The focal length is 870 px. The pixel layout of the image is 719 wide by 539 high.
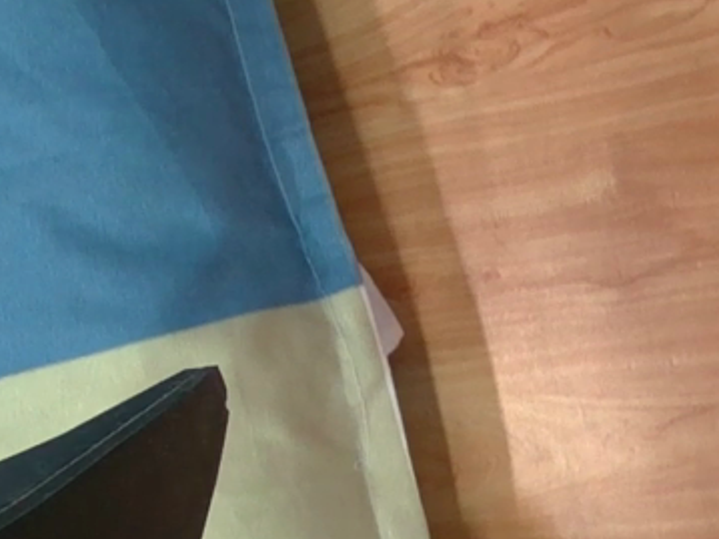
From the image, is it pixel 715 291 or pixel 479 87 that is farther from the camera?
pixel 479 87

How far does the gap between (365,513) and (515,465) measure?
0.089 meters

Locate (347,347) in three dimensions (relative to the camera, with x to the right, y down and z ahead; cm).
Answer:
(-0.4, 3.4, 37.4)

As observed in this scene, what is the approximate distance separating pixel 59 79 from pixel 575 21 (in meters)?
0.214

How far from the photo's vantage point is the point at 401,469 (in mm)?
375

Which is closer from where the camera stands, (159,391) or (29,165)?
(159,391)

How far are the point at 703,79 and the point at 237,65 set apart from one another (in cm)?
19.8

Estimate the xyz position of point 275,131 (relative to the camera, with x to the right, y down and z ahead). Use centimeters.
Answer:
(-3.4, -5.9, 37.9)

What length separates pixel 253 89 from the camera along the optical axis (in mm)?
378

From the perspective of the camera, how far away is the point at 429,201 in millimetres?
422

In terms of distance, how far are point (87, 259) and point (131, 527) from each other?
0.241 metres

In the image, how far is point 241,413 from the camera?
1.125 feet

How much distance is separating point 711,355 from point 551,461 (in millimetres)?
94

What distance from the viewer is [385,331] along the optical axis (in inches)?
15.85

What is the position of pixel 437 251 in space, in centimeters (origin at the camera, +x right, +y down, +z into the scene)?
(3.9, -0.9, 42.4)

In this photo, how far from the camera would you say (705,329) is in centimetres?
36.4

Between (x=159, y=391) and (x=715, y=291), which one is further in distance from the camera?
(x=715, y=291)

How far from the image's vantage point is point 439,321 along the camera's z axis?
0.428 meters

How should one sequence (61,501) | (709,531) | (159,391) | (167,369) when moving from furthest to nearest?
(709,531) → (167,369) → (159,391) → (61,501)

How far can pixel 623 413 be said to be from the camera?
38.7cm

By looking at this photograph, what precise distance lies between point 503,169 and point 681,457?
156 millimetres

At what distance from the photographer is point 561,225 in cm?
39.1

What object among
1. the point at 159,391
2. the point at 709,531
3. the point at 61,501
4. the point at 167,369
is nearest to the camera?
the point at 61,501
